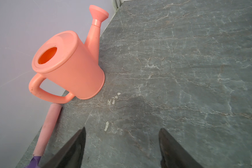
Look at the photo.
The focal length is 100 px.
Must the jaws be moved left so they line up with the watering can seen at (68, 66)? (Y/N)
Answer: Y
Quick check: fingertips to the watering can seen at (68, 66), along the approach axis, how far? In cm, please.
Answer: approx. 9.8 cm
